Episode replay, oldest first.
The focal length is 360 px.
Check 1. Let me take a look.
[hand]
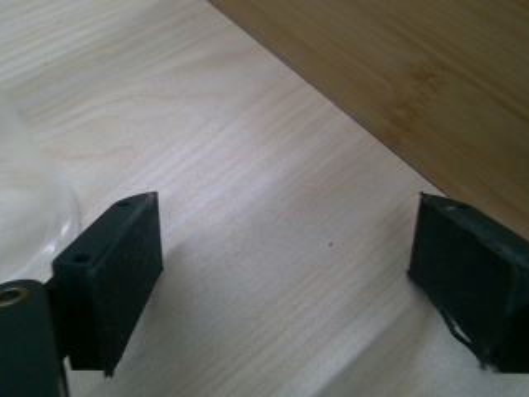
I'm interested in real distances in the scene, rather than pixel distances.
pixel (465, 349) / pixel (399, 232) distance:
3.5 cm.
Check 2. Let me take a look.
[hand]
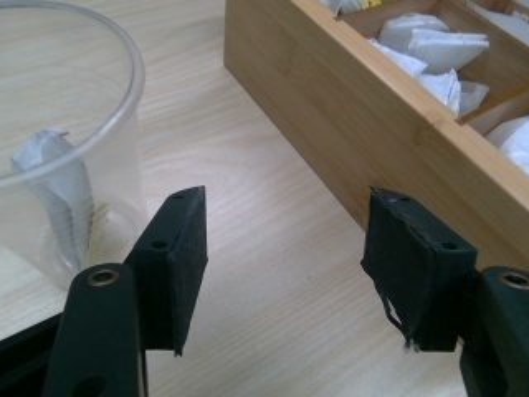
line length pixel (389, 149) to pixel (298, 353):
9.2 cm.
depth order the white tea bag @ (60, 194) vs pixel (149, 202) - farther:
Pixel (149, 202).
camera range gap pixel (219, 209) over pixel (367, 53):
3.9 cm.
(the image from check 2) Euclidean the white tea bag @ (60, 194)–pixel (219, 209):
9.9 cm.
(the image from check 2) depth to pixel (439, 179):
13.3 cm.
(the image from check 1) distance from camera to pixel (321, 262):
10.5 cm.
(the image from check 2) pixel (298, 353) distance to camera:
15.0 cm.
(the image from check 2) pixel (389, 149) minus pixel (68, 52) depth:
3.2 cm.
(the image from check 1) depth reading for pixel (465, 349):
9.4 cm.
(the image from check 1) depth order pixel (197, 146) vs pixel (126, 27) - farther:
Pixel (126, 27).
